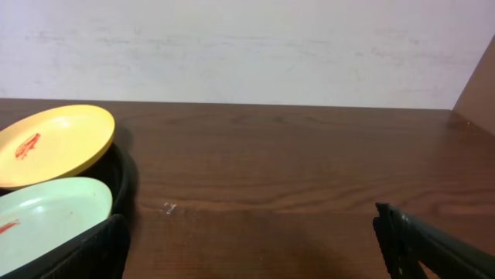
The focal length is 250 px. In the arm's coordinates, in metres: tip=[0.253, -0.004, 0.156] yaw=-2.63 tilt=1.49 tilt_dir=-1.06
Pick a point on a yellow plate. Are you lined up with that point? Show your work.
Yellow plate: pixel (59, 139)
Going straight down, the gripper lands: below the image
Gap right in the image: about -0.301 m
Gap up in the image: about 0.283 m
Image right, in the arm's axes = (cos(yaw), sin(yaw)) = (cos(-2.63), sin(-2.63)) = (-0.872, -0.490)
Image up, in the arm's axes = (-sin(yaw), cos(yaw)) = (0.490, -0.872)
Move = gap right * image right + gap up * image up = -0.301 * (-0.872, -0.490) + 0.283 * (0.490, -0.872) = (0.401, -0.099) m
Goal = tip + move = (0.253, -0.004) + (0.401, -0.099) = (0.654, -0.103) m
Distance to move = sqrt(0.401^2 + (-0.099)^2) = 0.413 m
Lined up (within 0.02 m)? 0.413 >= 0.02, so no
